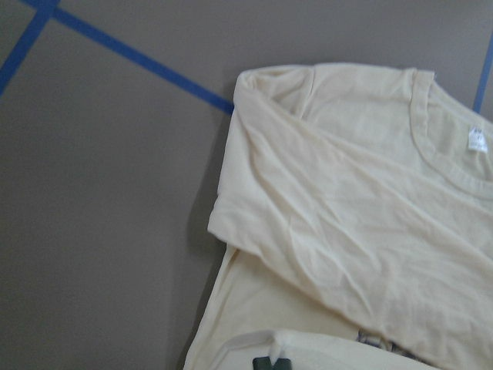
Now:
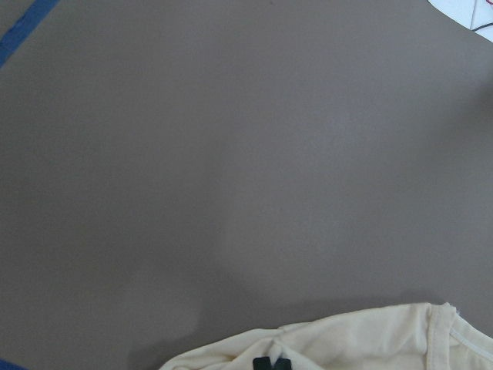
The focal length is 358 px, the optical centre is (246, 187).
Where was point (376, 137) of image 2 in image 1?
out of view
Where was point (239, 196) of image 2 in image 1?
out of view
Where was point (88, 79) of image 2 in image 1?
out of view
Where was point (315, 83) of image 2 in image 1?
out of view
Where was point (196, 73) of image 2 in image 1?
out of view
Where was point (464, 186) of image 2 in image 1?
out of view
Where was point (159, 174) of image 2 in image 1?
out of view
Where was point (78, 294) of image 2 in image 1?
out of view
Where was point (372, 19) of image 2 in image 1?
out of view
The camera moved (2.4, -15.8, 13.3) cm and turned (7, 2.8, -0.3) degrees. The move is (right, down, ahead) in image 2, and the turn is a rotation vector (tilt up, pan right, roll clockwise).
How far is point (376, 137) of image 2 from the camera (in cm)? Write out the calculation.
Match in image 1: out of view, so can't triangulate
Depth by eye: about 28.2 cm
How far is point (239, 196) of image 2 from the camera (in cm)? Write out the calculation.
Match in image 1: out of view, so can't triangulate
Depth by eye: about 22.9 cm
